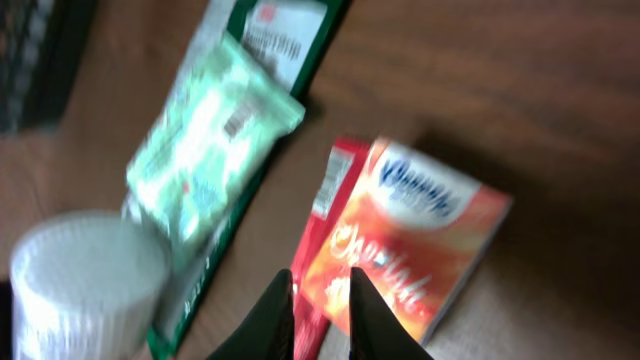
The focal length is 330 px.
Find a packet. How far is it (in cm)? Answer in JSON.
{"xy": [227, 116], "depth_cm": 18.7}
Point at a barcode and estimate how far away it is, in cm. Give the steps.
Position in the image: (341, 159)
Edge pixels: (321, 216), (343, 151)
Size in pixels = √((343 - 321)² + (216 - 151)²) = 69 px
True size ≈ 3.6 cm
Distance = focal length × true size / size in pixels = 330 × 3.6 / 69 = 17.2 cm
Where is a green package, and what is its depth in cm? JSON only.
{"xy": [283, 29], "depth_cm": 19.7}
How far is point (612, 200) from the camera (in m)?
0.108
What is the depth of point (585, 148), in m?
0.114
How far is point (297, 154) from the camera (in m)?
0.192
